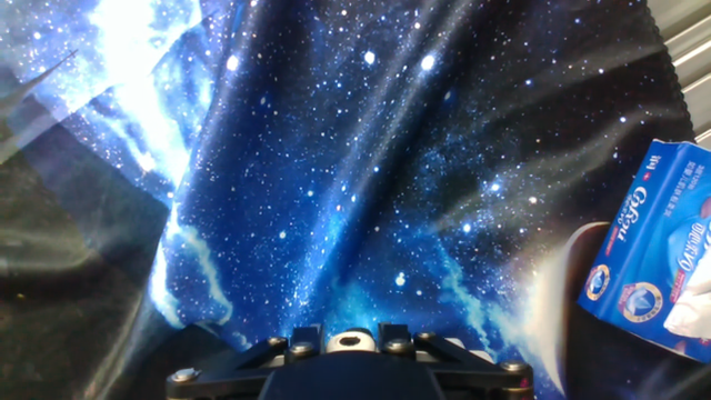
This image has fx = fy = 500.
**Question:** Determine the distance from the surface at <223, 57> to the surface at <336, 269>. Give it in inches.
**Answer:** 6.8 in

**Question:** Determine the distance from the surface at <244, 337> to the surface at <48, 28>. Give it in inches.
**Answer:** 10.4 in

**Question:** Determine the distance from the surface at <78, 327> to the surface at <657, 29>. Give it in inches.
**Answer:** 18.4 in

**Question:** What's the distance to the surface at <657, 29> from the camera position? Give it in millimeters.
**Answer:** 342 mm

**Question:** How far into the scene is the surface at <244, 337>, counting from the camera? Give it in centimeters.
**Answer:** 37.1 cm

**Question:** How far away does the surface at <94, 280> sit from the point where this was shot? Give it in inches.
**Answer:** 15.0 in

